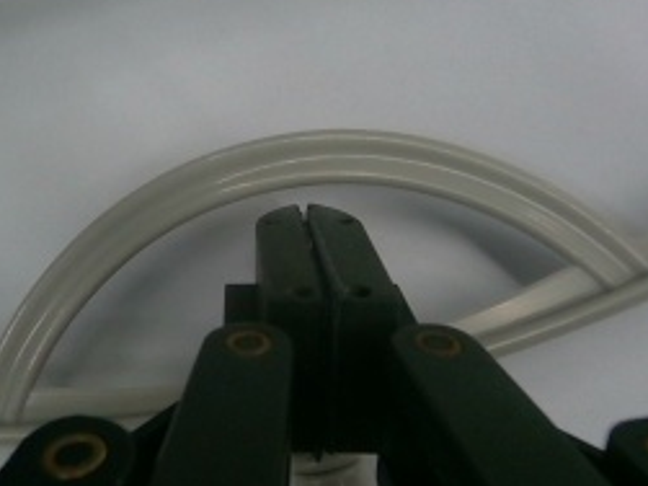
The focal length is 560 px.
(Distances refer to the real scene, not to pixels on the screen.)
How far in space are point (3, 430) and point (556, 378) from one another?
0.354 ft

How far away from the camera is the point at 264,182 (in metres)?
0.094

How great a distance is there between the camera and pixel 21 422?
0.100m

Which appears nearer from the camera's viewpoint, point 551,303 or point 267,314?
point 267,314

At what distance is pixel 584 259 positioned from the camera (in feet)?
0.376

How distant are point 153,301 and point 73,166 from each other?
0.035 m

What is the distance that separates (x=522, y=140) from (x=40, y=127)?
0.344 ft

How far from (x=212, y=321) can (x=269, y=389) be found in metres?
0.059

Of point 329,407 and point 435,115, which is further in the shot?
point 435,115

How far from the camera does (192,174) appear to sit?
0.094 metres

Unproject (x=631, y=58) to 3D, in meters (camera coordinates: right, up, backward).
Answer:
(0.064, 0.039, -0.125)

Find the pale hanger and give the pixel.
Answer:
(313,164)

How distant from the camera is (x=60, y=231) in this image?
11.6cm

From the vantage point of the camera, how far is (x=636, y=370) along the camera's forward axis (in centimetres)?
11.7

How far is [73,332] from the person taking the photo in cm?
11.5

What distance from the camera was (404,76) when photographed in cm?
12.3

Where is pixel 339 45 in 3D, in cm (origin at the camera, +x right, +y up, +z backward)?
(0.3, 4.3, -12.3)
